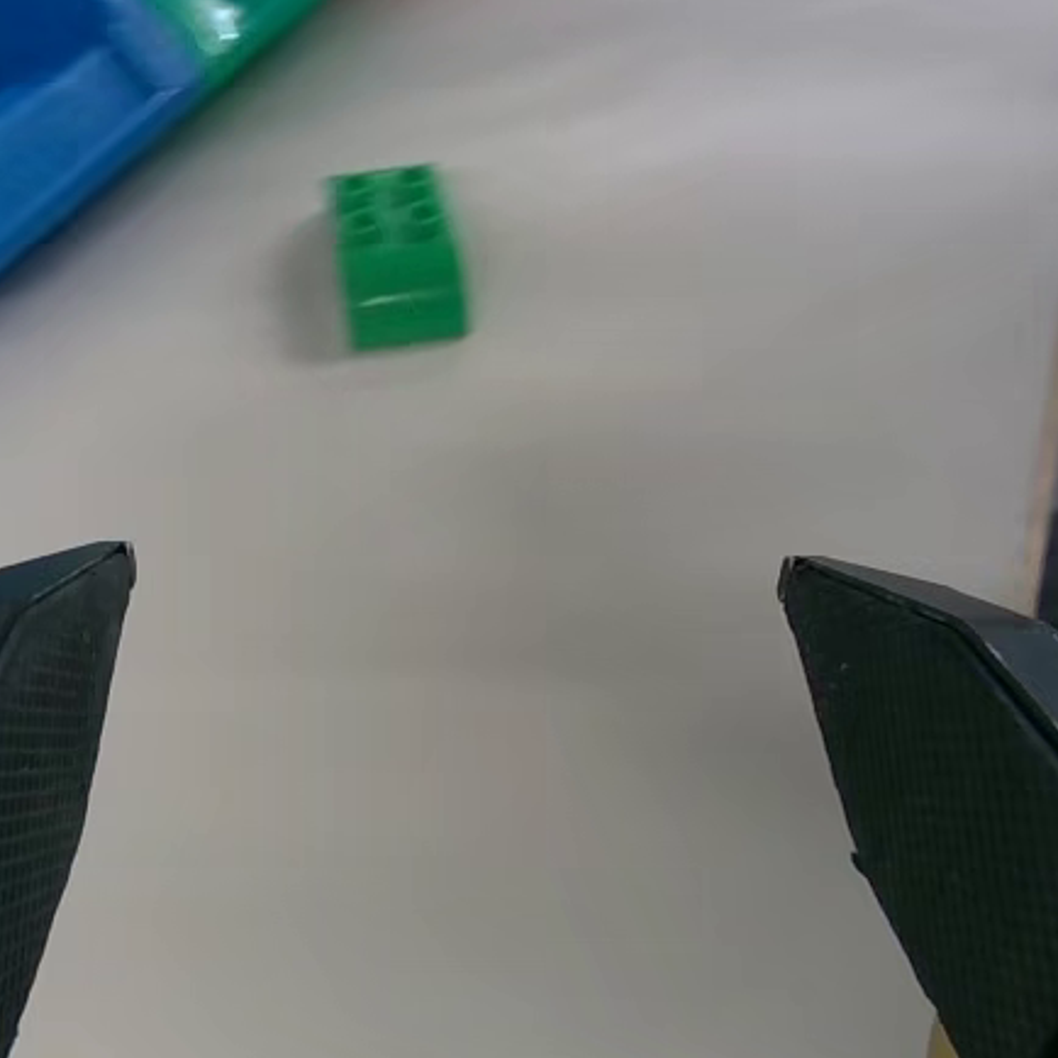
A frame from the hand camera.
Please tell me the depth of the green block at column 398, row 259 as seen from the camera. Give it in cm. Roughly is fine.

24 centimeters.

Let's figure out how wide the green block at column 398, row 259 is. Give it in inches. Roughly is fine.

1 inch.

